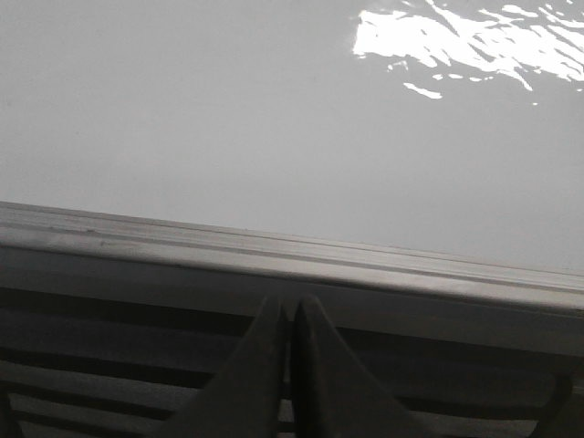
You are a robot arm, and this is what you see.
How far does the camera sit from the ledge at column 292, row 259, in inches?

7.7 in from the camera.

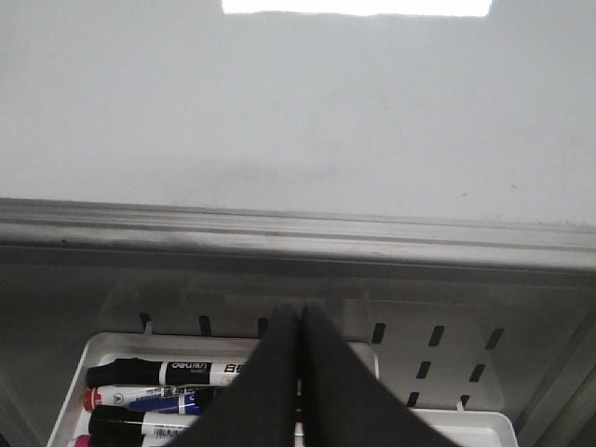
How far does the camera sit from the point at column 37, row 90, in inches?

8.0 in from the camera.

